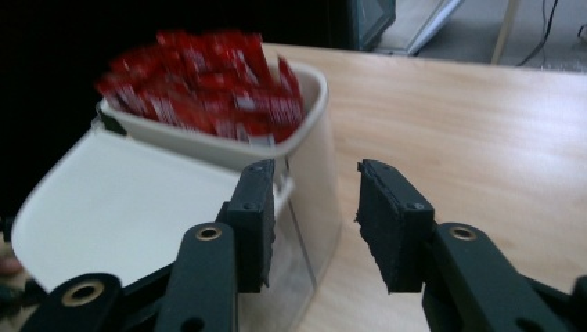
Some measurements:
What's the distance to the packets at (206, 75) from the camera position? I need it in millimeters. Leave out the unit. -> 176
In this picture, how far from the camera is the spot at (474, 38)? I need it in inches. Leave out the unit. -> 66.6
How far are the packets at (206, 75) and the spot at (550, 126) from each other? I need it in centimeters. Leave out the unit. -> 32.0
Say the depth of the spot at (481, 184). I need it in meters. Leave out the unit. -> 0.260
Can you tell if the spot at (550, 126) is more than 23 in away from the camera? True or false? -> false
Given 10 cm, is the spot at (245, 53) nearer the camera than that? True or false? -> false
